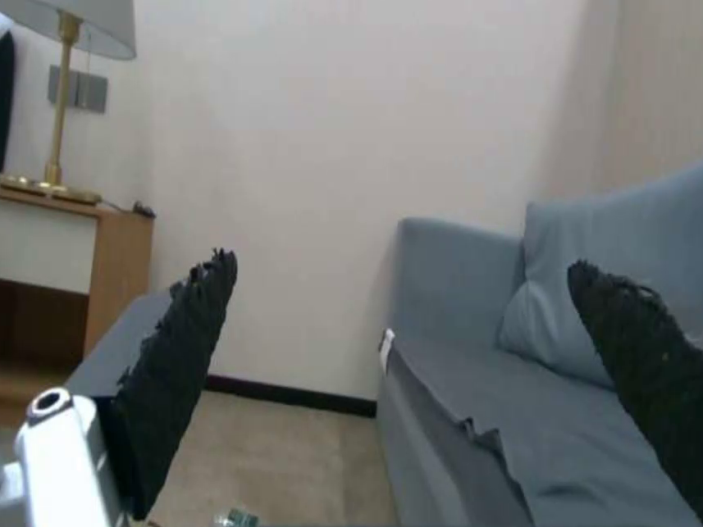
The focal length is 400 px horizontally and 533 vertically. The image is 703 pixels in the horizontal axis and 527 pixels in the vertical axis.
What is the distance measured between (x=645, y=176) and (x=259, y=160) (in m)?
1.33

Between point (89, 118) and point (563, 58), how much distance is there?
5.700ft

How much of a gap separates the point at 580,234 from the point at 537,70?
630mm

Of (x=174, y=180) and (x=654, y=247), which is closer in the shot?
(x=654, y=247)

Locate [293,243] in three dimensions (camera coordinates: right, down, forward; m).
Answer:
(-0.209, -0.053, 1.460)

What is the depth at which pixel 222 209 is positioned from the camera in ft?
4.73

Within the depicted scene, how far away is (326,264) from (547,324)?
0.75 m

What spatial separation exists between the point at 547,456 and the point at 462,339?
83.2 centimetres

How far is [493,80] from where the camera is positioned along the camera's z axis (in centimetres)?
149.5

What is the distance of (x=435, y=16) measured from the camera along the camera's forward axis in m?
1.47

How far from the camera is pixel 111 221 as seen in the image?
1.08 metres

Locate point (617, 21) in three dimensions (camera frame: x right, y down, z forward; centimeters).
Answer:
(103.6, -70.8, 151.5)

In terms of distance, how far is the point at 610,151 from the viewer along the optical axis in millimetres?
1480

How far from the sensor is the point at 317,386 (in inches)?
58.09

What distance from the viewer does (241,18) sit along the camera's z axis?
4.688 ft

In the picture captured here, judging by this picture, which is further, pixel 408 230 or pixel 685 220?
pixel 408 230

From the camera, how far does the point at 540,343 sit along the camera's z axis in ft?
3.67

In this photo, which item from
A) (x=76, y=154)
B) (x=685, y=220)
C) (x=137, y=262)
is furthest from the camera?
(x=76, y=154)

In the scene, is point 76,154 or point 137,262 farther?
point 76,154

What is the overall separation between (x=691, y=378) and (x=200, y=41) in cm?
158.9

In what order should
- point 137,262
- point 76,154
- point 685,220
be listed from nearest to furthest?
point 685,220 → point 137,262 → point 76,154

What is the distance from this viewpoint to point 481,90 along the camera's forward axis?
1.49m

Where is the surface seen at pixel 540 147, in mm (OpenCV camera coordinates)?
(729, -335, 1514)
